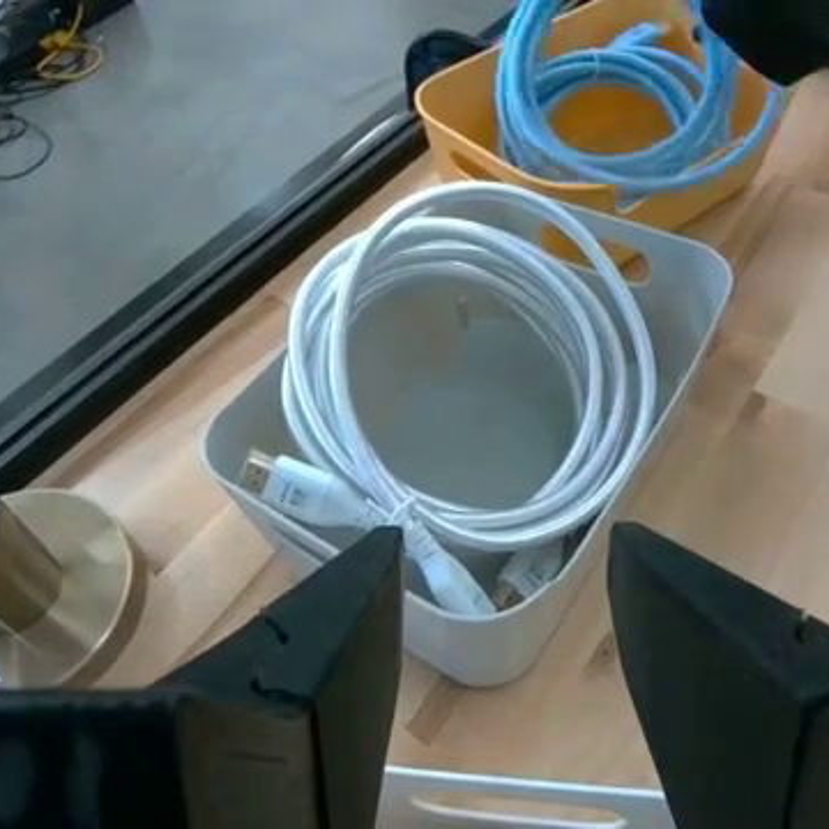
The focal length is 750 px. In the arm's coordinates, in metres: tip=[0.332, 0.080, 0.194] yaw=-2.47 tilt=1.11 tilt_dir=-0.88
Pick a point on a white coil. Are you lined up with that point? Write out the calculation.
White coil: at (466, 346)
Spot straight below the gripper: (499, 802)
Gap right in the picture: about -0.004 m
Gap up in the picture: about 0.238 m
Picture right, in the arm's axes = (cos(yaw), sin(yaw)) = (cos(-2.47), sin(-2.47)) = (-0.783, -0.622)
Picture up, in the arm's axes = (-sin(yaw), cos(yaw)) = (0.622, -0.783)
Move = gap right * picture right + gap up * picture up = -0.004 * (-0.783, -0.622) + 0.238 * (0.622, -0.783) = (0.151, -0.184) m
Target = tip + move = (0.332, 0.080) + (0.151, -0.184) = (0.483, -0.104) m
Length of the move = sqrt(0.151^2 + (-0.184)^2) = 0.238 m
Lined up (within 0.02 m)? 0.238 >= 0.02, so no
